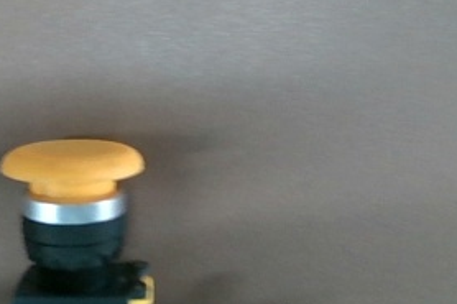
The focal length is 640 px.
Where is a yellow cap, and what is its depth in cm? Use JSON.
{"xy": [74, 170], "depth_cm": 17.2}
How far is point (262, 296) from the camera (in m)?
0.199
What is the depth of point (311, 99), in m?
0.197
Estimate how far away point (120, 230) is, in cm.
18.0
